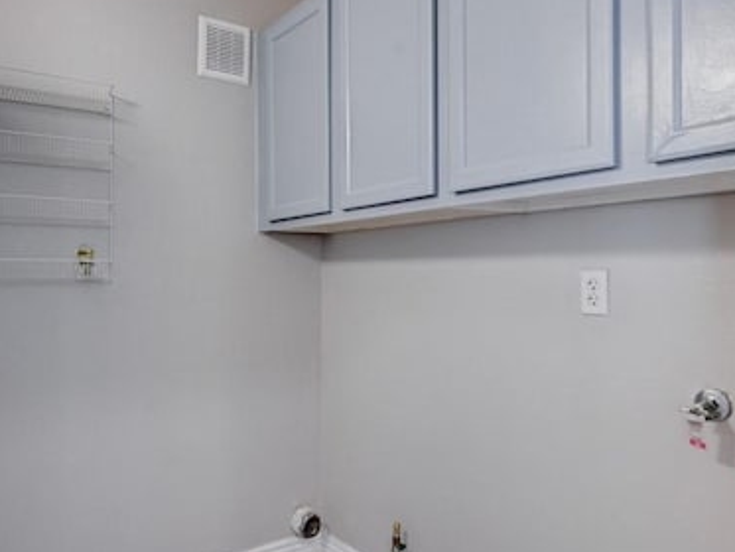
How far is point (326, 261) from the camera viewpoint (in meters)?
2.46

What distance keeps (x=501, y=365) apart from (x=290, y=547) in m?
1.26

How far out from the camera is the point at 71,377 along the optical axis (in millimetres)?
1834

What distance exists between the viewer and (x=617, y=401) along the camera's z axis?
5.09 ft

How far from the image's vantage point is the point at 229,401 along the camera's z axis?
2.22 meters

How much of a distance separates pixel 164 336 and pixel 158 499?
607 millimetres

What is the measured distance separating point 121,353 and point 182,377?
25 centimetres

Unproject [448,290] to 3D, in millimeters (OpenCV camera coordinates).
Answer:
(252, 49, 1956)

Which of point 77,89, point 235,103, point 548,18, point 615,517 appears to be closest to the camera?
point 548,18

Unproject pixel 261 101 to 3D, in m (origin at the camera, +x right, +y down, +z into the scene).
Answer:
(-0.44, -0.70, 2.26)

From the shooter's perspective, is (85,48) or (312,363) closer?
(85,48)

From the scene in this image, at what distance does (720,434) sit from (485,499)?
710 mm

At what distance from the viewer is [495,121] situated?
1431mm

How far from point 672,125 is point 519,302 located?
717 mm

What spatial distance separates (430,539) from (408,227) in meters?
1.08

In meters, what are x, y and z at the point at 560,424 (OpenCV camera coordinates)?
(0.51, 0.41, 1.67)

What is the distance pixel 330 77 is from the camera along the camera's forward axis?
1.93 metres

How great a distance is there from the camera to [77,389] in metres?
1.85

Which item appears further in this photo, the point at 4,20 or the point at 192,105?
the point at 192,105

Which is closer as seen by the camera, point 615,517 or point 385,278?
point 615,517

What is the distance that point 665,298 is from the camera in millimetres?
1463

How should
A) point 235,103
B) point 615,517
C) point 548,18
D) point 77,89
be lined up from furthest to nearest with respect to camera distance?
point 235,103, point 77,89, point 615,517, point 548,18

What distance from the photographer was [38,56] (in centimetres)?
176
